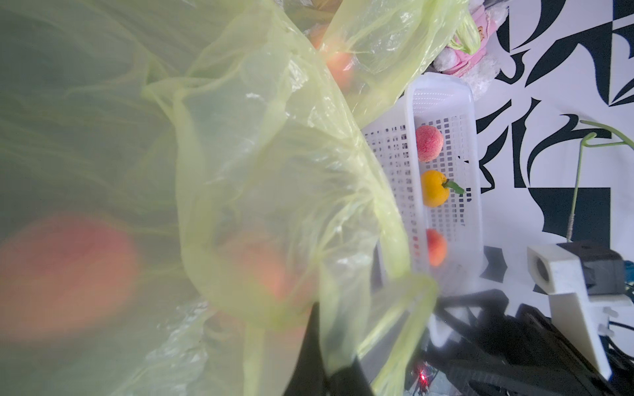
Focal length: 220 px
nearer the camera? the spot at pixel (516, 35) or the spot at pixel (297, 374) the spot at pixel (297, 374)
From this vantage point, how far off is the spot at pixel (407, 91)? about 24.5 cm
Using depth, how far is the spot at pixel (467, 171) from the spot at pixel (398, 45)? about 34.2 cm
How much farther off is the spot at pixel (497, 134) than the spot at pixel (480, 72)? about 8.5 cm
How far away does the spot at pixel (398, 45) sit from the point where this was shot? about 19.8 cm
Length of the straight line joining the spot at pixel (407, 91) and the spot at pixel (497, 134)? about 55.2 cm
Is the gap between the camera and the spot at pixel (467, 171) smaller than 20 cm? no
